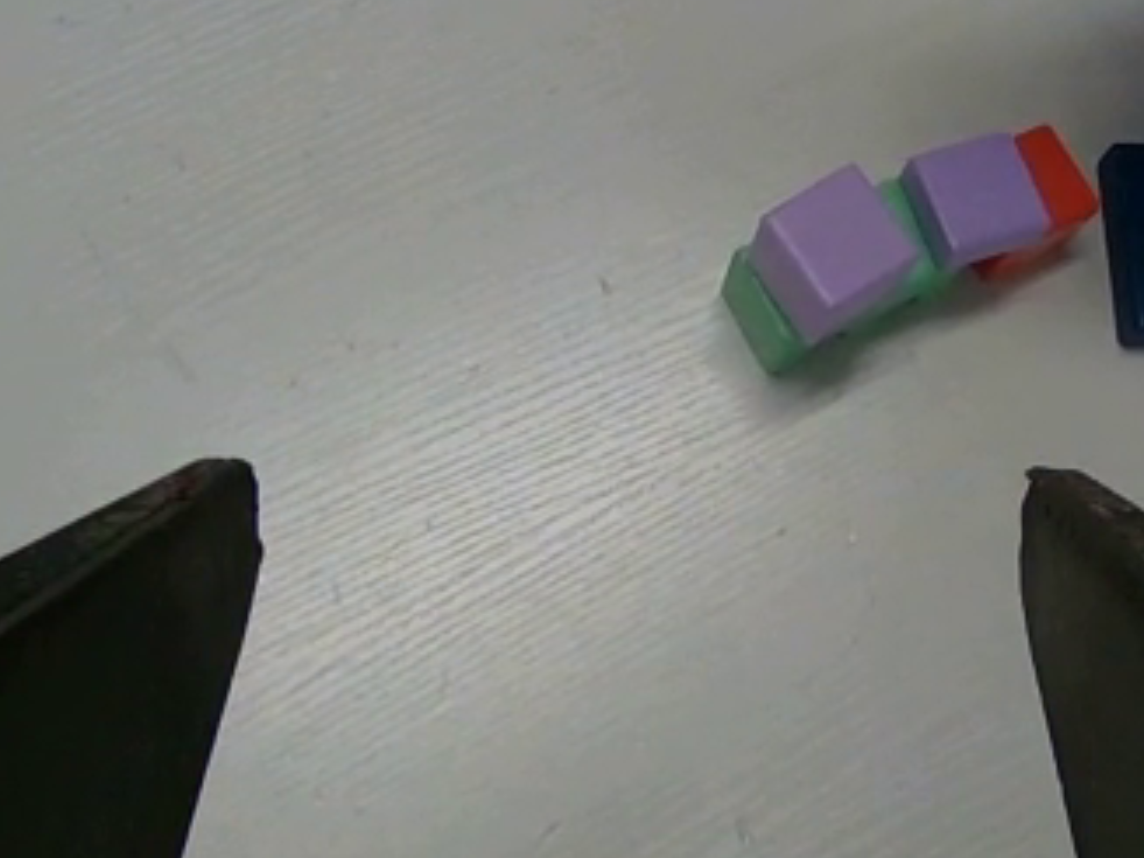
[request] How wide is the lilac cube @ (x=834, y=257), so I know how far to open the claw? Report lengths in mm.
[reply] 37
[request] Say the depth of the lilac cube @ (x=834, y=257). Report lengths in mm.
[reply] 338
